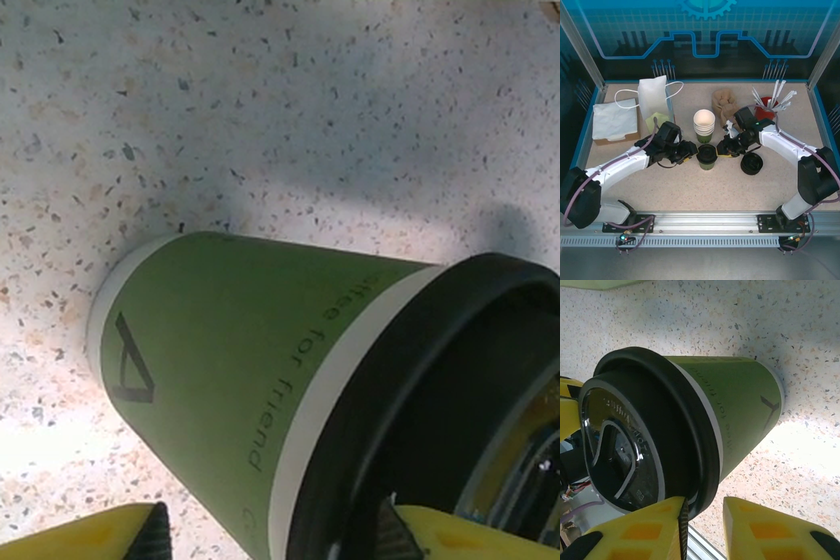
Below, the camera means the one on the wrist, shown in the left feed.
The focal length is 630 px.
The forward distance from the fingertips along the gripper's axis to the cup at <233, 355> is 1.5 inches.
